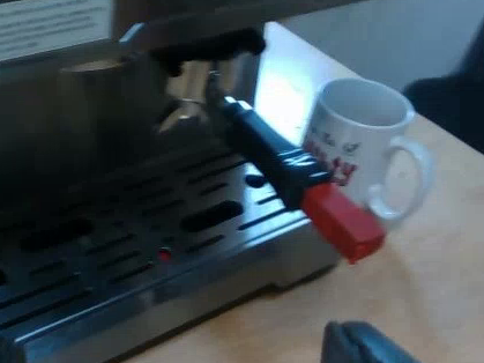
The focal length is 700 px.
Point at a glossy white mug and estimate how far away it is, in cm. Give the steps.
Position in the image: (370, 138)
Edges: (323, 86), (423, 200)
Apparent span = √((423 - 323)² + (200 - 86)²) = 152 px
Real span ≈ 12.9 cm
Distance from the camera = focal length · real span / apparent span = 700 · 12.9 / 152 = 59.4 cm
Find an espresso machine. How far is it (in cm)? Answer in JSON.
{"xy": [44, 198], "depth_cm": 51.2}
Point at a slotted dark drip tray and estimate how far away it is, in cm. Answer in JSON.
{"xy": [21, 275], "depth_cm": 45.1}
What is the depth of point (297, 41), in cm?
88.5
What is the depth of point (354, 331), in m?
0.110
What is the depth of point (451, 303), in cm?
55.9
